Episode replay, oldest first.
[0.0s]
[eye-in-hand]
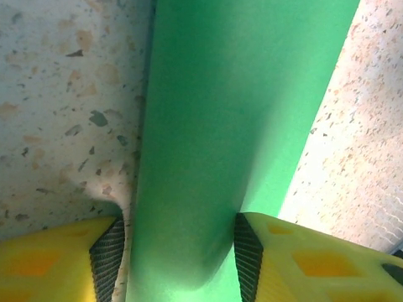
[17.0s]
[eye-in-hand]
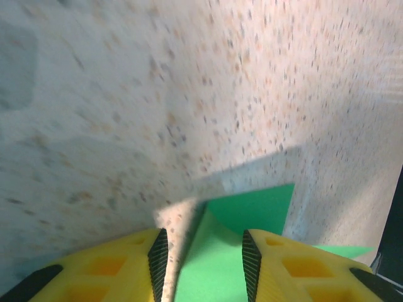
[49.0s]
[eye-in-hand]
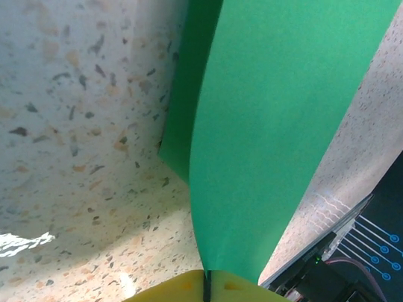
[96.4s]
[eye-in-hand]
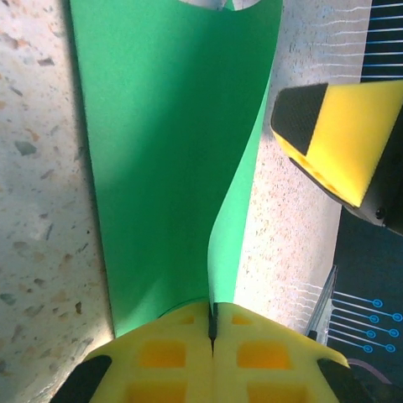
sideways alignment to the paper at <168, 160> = left by 1.5 centimetres
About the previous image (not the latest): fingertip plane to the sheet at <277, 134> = 3.8 centimetres
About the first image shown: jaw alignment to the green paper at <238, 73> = right by 1.3 centimetres and up by 4.7 centimetres
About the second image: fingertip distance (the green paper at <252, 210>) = 5.2 centimetres
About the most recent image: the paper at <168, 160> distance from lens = 10.5 centimetres
